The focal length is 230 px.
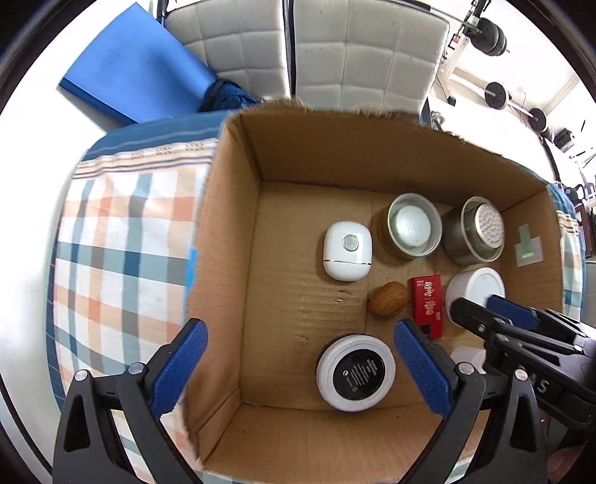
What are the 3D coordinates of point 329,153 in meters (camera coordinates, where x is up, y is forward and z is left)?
(0.084, 0.179, -0.025)

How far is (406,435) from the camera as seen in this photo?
0.441 feet

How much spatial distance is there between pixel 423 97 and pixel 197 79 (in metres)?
0.657

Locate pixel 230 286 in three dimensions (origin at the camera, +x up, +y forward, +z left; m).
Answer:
(-0.025, 0.167, 0.053)

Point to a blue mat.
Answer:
(138,75)

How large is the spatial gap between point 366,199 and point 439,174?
0.271ft

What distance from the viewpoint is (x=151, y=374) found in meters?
0.062

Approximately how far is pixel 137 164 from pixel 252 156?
0.660 ft

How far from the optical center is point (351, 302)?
21.2 centimetres

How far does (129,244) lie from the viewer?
0.227m

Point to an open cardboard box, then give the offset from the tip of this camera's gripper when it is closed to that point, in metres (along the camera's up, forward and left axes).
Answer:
(238, 238), offset (0.047, 0.051, 0.049)

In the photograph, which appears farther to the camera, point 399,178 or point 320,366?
point 399,178

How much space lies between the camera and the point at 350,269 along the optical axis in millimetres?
196

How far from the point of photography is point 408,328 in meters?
0.094

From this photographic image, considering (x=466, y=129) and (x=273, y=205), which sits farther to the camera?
(x=466, y=129)

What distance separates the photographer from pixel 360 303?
0.695 ft

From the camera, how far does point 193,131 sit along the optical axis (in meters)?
0.254

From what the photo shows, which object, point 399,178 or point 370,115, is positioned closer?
point 370,115

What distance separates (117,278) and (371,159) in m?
0.314
